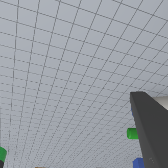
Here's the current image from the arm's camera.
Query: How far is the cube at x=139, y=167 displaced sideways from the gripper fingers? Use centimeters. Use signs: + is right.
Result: 9.8
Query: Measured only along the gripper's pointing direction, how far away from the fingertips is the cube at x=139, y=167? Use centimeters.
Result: 8.1
